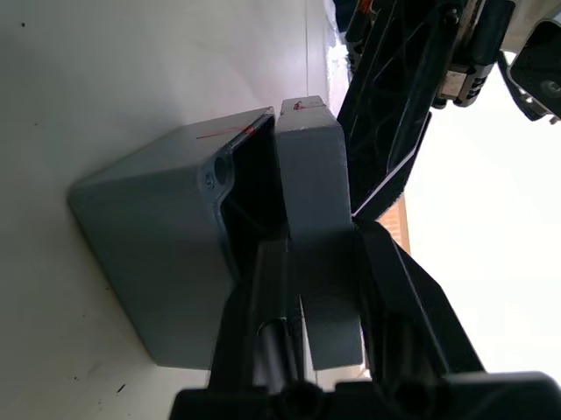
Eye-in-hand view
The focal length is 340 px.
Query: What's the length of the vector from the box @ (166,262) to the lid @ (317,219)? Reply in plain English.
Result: Approximately 4.9 cm.
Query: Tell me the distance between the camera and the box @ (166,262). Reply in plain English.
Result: Roughly 10.2 cm from the viewpoint.
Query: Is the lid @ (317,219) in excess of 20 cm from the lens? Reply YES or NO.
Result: NO.
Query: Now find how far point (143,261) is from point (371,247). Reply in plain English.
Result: Looks like 6.8 cm.
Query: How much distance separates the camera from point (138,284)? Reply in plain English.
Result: Approximately 10.8 cm.
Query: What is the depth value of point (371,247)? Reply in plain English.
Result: Approximately 7.7 cm.
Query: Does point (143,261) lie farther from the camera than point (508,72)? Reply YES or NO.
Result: NO.
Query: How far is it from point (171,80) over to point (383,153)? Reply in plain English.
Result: It comes to 10.5 cm.
